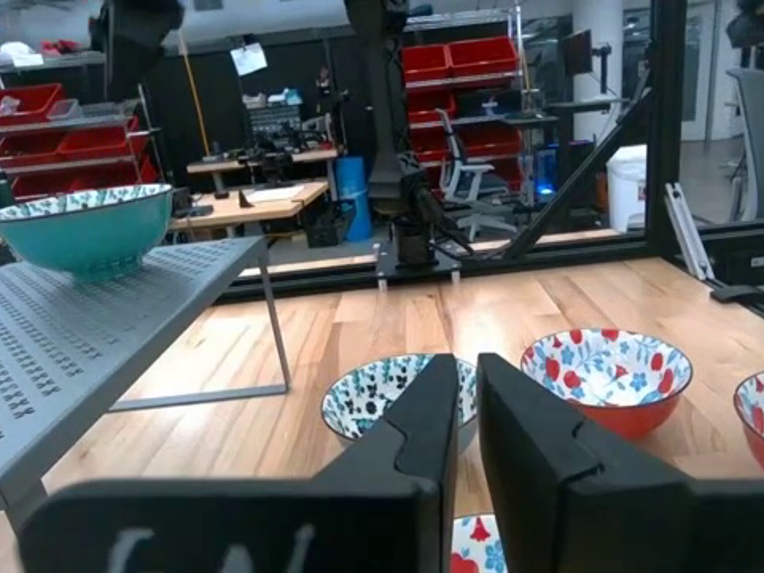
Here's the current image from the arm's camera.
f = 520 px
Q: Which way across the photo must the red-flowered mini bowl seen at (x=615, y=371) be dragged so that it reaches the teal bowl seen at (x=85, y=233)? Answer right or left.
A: left
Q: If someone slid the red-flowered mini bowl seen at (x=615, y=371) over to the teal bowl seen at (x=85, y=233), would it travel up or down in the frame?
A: up
